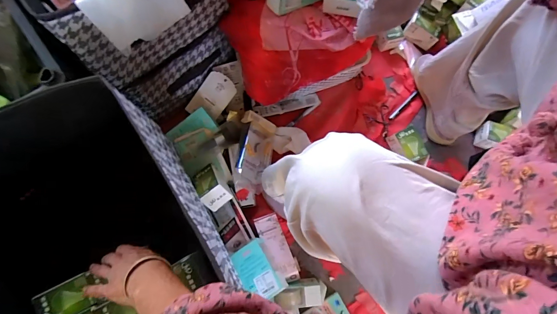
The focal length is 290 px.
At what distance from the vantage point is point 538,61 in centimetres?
37.6

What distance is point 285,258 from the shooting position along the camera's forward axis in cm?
61.8

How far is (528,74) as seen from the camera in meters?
0.391

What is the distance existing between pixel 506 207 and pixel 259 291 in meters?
0.462

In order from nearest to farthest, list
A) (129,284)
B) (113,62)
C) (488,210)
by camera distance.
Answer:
(488,210) → (129,284) → (113,62)

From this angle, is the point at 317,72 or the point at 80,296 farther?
the point at 317,72

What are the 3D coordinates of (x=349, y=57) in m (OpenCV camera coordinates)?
(0.141, -0.197, 0.577)

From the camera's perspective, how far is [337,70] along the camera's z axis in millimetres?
603

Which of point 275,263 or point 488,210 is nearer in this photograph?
point 488,210

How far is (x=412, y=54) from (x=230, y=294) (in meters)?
0.780

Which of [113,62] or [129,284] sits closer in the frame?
[129,284]

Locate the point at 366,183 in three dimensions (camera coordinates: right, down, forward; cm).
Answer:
(7.3, 2.1, 24.1)

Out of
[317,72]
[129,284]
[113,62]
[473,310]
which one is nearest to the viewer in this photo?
[473,310]

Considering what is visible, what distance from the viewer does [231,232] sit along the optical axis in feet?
2.081

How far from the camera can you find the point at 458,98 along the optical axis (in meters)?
0.557

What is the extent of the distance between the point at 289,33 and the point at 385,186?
38.2 cm

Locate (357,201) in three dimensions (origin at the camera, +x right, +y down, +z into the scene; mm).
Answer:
(65, 36, 239)

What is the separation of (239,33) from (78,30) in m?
0.271

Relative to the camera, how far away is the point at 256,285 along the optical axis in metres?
0.563

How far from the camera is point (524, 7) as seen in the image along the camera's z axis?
0.389 m

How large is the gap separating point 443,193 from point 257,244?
0.405 metres

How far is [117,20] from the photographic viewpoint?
1.327 ft

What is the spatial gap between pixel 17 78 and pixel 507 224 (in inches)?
31.78
